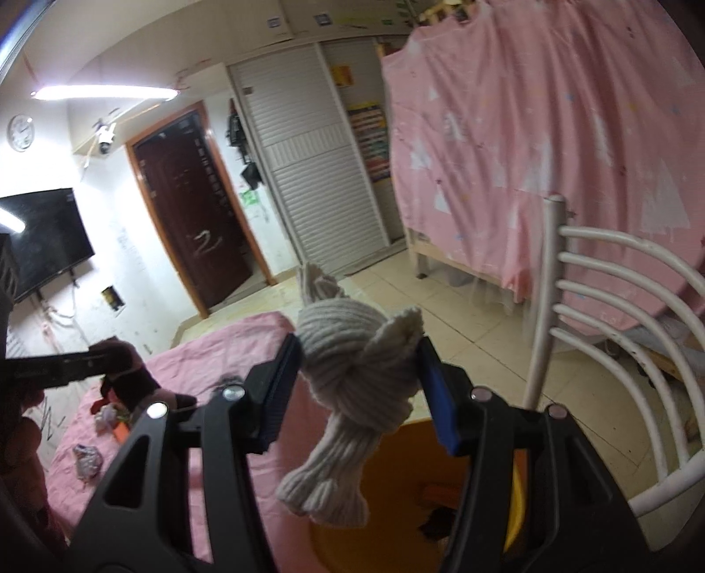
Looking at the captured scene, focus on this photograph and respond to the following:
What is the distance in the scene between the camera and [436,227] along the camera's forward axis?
56.12 inches

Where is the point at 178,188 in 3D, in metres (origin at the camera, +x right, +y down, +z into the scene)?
(-1.872, -0.936, 2.290)

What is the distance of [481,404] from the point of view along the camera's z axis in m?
0.069

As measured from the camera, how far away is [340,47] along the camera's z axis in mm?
1678

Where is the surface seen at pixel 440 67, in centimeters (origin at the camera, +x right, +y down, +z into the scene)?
(40.0, -100.3, 95.6)

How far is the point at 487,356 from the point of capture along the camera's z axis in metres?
1.077

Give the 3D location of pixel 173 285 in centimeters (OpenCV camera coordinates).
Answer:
(-186.4, 8.0, 230.8)

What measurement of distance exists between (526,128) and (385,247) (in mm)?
1680

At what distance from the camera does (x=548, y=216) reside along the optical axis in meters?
0.256

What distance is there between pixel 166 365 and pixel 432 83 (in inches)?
58.58

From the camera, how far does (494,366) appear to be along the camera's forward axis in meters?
1.013

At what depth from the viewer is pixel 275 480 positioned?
168mm

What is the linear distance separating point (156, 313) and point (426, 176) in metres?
2.503

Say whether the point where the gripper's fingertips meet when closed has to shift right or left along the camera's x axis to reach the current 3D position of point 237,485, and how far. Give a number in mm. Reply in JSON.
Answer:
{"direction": "left", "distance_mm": 27}

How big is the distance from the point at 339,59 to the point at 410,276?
1904mm

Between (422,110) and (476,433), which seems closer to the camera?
(476,433)

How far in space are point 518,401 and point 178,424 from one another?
1.098 metres

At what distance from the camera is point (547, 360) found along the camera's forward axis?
0.314 m

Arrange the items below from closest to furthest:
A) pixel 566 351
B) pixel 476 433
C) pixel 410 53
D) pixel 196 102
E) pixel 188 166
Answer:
pixel 476 433, pixel 566 351, pixel 410 53, pixel 196 102, pixel 188 166

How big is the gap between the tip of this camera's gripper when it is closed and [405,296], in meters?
1.639

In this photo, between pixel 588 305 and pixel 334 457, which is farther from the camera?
pixel 588 305

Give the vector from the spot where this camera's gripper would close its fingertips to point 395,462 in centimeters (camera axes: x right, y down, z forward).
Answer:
(5.2, 21.8, 18.0)

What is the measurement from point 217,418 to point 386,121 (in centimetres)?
242.1

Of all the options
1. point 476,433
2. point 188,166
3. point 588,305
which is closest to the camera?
point 476,433

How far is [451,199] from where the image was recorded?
1219 millimetres

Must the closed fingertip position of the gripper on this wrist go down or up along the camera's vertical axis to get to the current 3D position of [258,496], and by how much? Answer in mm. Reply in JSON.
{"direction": "down", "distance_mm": 137}

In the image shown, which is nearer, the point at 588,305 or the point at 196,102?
the point at 588,305
